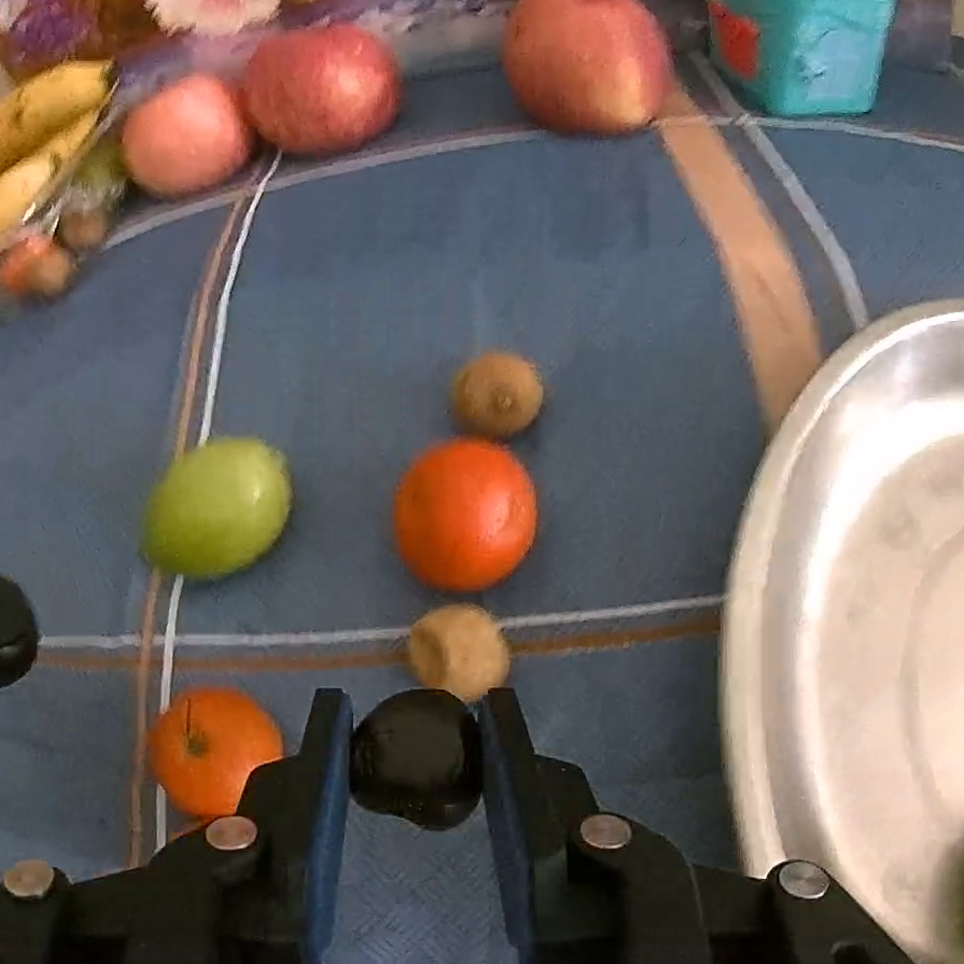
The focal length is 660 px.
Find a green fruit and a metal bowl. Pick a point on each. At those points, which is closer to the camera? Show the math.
Green fruit: pixel (222, 501), depth ≈ 17.8 cm
Metal bowl: pixel (892, 739), depth ≈ 13.2 cm
Compare the depths: 13.2 < 17.8
Closer: metal bowl
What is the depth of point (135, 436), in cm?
23.6
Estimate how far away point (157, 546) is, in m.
0.19
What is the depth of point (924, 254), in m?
0.17
